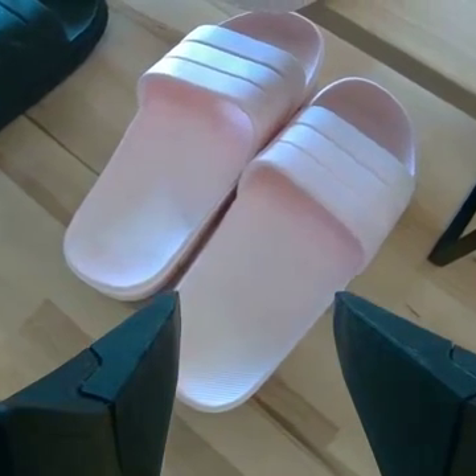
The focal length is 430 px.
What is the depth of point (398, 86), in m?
0.345
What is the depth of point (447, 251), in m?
0.280
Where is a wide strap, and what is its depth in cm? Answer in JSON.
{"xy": [356, 184], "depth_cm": 25.7}
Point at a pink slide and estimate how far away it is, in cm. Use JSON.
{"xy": [224, 90], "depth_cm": 27.8}
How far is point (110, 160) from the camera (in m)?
0.297
